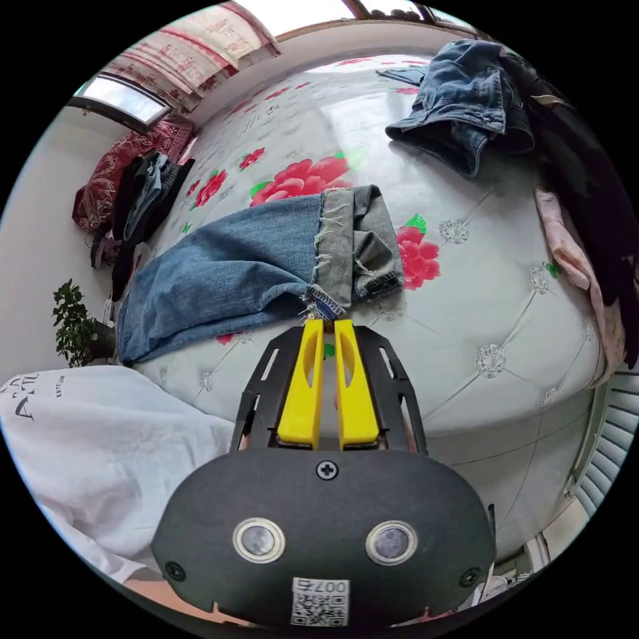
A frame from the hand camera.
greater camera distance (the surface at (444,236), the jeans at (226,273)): The jeans at (226,273)
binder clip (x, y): Not found
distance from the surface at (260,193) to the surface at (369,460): 434 mm
